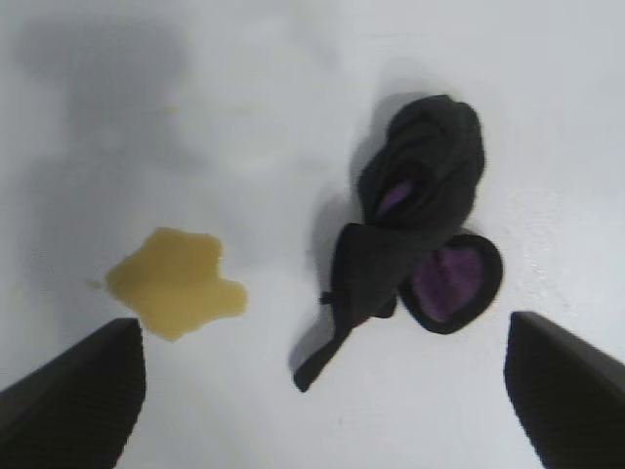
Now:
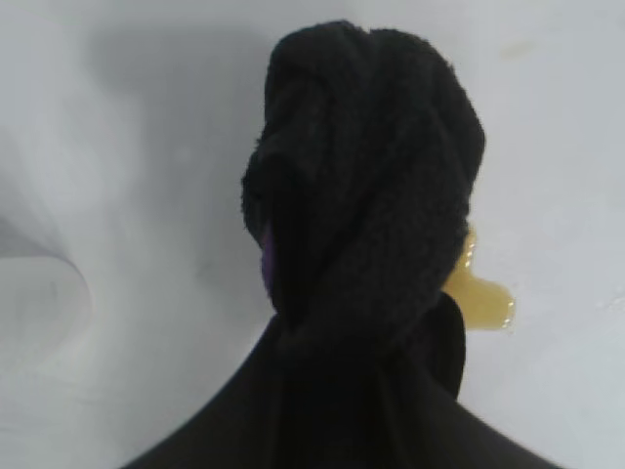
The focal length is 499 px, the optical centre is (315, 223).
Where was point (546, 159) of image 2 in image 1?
[263, 191]
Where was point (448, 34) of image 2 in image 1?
[191, 100]
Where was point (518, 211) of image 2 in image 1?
[248, 228]
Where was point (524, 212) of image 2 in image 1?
[252, 229]
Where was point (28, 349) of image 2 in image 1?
out of view
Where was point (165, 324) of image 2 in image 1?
out of view
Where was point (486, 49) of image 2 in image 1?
[218, 112]
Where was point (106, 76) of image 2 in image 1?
out of view
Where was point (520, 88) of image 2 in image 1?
[243, 140]
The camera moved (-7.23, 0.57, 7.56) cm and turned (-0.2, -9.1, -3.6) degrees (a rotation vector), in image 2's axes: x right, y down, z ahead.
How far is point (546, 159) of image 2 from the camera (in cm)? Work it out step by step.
Match in image 1: (263, 191)
Lens distortion: small
With the camera's turn undone = (263, 191) rotated by (0.2, 9.1, 3.6) degrees = (345, 189)
Shift in x = 345 − 546 = -201 px
Pixels from centre = 345 − 315 = 30 px
Depth = (focal length × move right − pixels from centre × move ahead) ÷ shift = (499 × (-7.23) − 30 × 7.56) ÷ (-201) = (-3607.77 − 226.8) ÷ (-201) = -3834.57 ÷ (-201) = 19.1 cm
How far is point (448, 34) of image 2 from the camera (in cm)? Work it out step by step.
Match in image 1: (191, 100)
Lens distortion: small
With the camera's turn undone = (191, 100) rotated by (0.2, 9.1, 3.6) degrees = (280, 96)
Shift in x = 280 − 448 = -168 px
Pixels from centre = 280 − 315 = -35 px
Depth = (focal length × move right − pixels from centre × move ahead) ÷ shift = (499 × (-7.23) − (-35) × 7.56) ÷ (-168) = (-3607.77 − (-264.6)) ÷ (-168) = -3343.17 ÷ (-168) = 19.9 cm
